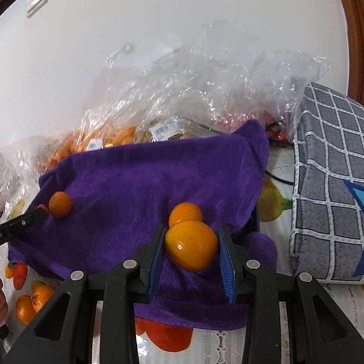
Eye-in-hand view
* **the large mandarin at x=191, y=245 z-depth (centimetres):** 9.8
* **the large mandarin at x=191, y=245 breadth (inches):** 1.3
